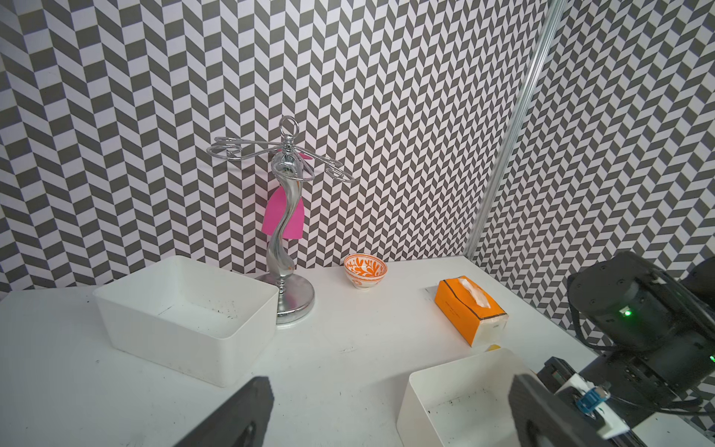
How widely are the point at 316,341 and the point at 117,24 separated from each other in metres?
0.574

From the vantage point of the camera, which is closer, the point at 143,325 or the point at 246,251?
the point at 143,325

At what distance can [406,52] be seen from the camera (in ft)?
1.985

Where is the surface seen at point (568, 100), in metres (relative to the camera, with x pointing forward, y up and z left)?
(0.736, 0.391, -0.555)

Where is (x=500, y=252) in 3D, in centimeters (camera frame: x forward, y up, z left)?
(94.1, -4.1, -45.2)

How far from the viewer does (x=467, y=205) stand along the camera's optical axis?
935 millimetres

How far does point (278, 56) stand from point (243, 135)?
16.4 centimetres

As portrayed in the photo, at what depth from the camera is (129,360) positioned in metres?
0.379

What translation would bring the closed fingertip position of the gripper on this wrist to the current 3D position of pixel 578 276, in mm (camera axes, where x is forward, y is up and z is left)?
(168, 16, -208)

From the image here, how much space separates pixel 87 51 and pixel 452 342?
78.9cm

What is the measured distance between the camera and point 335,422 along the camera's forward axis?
36.1cm

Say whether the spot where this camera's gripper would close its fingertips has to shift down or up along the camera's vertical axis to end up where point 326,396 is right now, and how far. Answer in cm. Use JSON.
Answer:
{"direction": "down", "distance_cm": 17.7}

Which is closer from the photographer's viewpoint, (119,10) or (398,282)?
(119,10)

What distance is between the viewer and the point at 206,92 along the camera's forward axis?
0.467 metres

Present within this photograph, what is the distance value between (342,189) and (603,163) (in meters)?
0.711

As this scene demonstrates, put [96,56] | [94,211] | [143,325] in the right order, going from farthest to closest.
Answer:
1. [94,211]
2. [96,56]
3. [143,325]

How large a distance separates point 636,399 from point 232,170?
0.697 metres

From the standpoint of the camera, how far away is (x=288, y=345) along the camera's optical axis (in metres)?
0.458

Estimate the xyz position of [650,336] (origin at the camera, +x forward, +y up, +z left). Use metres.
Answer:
(0.217, -0.077, -0.235)

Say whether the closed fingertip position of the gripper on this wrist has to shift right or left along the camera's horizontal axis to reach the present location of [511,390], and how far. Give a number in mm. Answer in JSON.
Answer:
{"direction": "right", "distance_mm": 46}

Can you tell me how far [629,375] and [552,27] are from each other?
93.3 cm

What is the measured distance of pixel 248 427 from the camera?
77 millimetres

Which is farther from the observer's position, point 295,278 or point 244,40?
point 295,278

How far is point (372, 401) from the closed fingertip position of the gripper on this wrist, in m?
0.357

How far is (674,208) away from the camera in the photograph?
577 mm

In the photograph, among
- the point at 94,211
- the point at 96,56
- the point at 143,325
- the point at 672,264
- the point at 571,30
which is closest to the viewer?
the point at 143,325

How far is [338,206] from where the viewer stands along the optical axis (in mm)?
698
